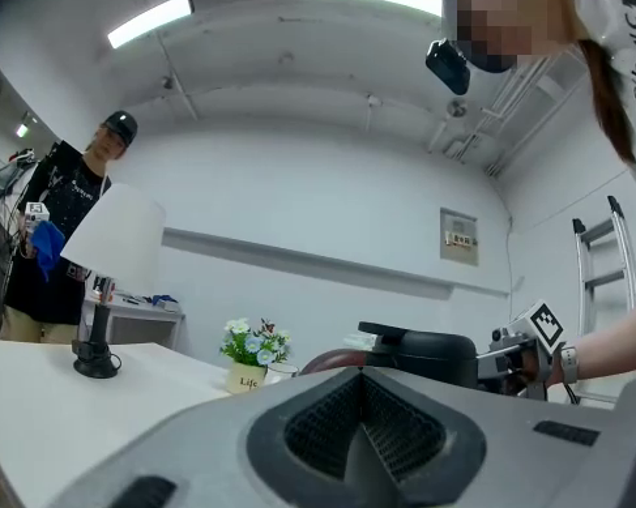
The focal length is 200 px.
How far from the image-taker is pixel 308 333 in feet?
5.255

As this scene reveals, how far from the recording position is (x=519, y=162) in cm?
159.5

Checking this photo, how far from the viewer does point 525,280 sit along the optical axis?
1.303 meters

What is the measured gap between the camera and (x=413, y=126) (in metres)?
1.970

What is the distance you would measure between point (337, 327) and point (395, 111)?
238.9 centimetres

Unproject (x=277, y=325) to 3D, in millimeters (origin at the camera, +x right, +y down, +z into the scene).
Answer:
(-360, 607, 1641)

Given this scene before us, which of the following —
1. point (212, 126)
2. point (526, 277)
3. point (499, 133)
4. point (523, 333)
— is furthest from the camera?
point (212, 126)

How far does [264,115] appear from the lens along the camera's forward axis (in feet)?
7.913

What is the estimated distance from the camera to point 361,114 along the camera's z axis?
206.8cm

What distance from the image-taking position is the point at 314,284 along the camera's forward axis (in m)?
1.734

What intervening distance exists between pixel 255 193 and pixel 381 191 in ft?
4.226

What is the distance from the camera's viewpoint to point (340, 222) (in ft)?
6.010

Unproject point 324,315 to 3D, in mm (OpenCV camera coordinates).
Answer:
(46, 524, 1642)

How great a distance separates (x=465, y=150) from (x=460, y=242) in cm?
134.7

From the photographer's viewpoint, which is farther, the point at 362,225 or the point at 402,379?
the point at 362,225

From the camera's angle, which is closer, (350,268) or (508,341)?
(508,341)

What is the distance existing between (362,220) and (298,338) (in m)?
1.221

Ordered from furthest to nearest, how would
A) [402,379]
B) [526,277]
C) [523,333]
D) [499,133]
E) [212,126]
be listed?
[212,126] → [499,133] → [526,277] → [523,333] → [402,379]

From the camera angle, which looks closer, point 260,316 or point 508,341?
point 508,341

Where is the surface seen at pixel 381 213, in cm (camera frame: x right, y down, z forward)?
(61.4, -40.7, 184.7)

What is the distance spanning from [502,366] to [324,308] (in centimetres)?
155.6

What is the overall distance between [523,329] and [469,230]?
2132 millimetres

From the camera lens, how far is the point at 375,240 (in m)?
1.756
